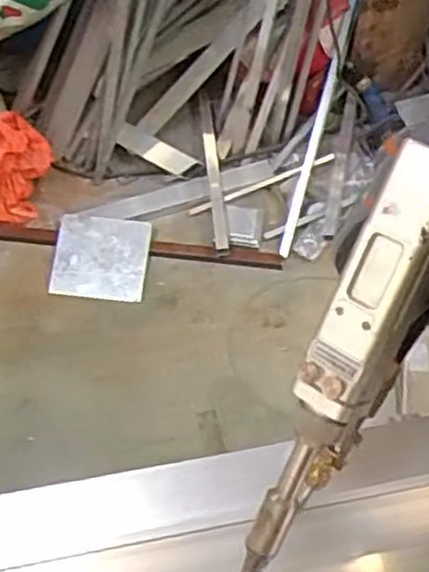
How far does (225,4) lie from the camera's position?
5.664 feet

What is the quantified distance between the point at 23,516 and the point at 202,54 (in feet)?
4.643

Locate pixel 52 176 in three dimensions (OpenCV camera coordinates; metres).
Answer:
(-0.367, -0.249, 1.672)

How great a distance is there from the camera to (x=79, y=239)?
5.150 feet

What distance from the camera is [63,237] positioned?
157.5 cm

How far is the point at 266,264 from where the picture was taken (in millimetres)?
1538

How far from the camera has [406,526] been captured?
0.495 m

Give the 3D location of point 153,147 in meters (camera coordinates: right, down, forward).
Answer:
(-0.137, -0.313, 1.651)

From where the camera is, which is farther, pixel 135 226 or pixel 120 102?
pixel 120 102

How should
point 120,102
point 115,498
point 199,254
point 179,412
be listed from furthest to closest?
point 120,102 → point 199,254 → point 179,412 → point 115,498

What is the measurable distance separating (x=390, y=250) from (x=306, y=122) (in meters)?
1.432

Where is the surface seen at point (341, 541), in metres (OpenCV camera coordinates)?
(0.085, 0.171, 0.487)

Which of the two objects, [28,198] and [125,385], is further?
[28,198]

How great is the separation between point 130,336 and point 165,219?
28.3 cm

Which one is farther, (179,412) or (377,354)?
(179,412)

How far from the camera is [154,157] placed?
165.8 cm

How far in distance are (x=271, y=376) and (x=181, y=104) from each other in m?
0.709

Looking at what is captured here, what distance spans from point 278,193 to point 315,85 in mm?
279

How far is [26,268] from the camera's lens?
1.598 metres

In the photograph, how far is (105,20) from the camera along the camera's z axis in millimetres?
1702

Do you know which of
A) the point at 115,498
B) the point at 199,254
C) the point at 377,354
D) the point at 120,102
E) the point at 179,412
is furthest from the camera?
the point at 120,102

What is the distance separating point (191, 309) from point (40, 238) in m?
0.383

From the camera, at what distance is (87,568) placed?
0.496 m
